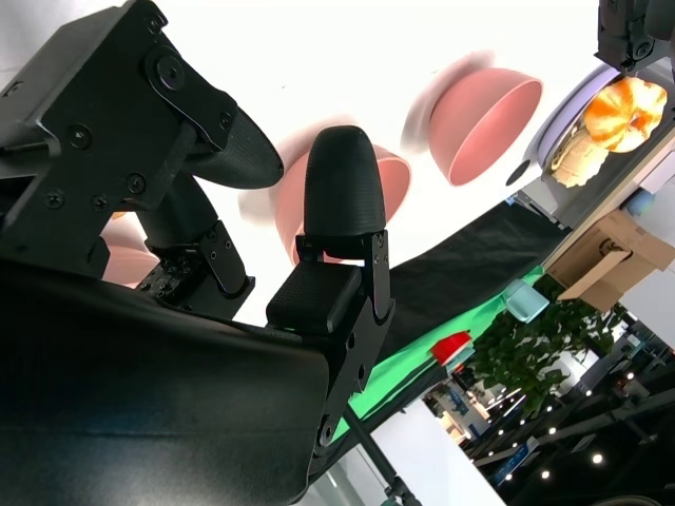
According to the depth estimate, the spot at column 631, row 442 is one hundred sixty-six inches from the camera.
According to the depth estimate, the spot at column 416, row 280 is thirty-eight inches from the camera.
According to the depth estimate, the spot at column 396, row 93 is fourteen inches from the camera.
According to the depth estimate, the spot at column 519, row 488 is one hundred seventy-nine inches from the camera.
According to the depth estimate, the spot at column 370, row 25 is eleven inches from the camera.
